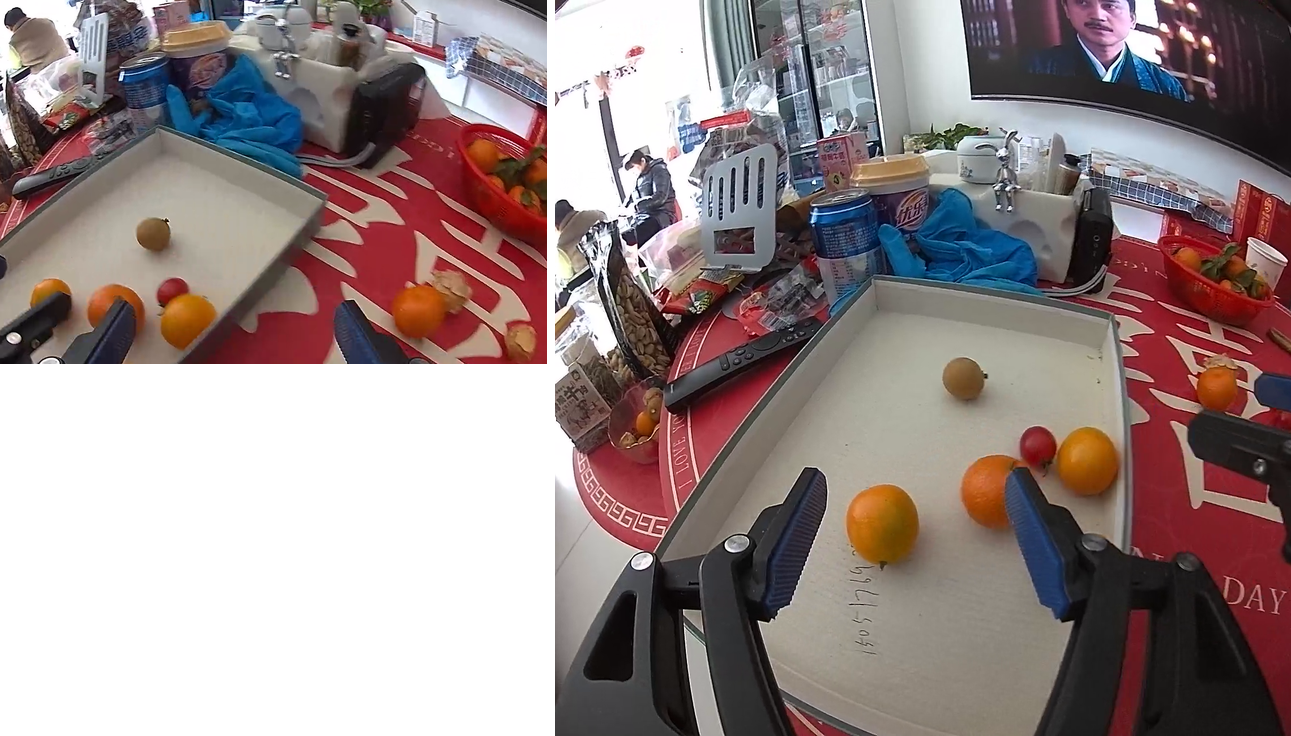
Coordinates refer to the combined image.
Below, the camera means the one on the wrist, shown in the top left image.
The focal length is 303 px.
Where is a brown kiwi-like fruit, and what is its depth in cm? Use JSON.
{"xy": [153, 234], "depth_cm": 22.6}
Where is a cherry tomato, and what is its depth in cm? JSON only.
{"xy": [172, 289], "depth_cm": 19.1}
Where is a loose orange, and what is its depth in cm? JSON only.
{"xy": [418, 310], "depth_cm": 15.1}
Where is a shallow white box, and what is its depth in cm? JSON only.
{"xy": [231, 176], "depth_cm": 28.2}
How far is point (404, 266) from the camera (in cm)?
20.6
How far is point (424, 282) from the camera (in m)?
0.193
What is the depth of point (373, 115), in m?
0.245
